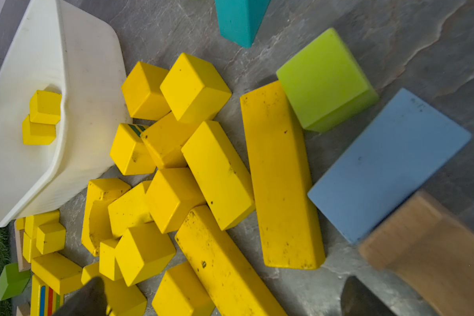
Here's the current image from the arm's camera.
Suppose the small yellow block at (223, 176) leans over sideways onto the blue block at (412, 138). Which side of the small yellow block at (223, 176) should be propped, left or right, camera's view?
=> right
To widen the gap between the blue block at (412, 138) and the green cube at (323, 79) by moving only the blue block at (412, 138), should it be shoved left or right in the image?
=> right
Suppose the small yellow block at (223, 176) stays put and the green cube at (323, 79) gets nudged toward it. Seen from the camera, does the green cube at (323, 79) slide right or left?
=> left
To stretch a string straight from the camera to one object, which needs the longer string, the small yellow block at (223, 176) or the blue block at (412, 138)?
=> the small yellow block
If pixels are streamed from the bottom row upward, does the blue block at (412, 138) arrive before the green cube at (323, 79)?
=> yes
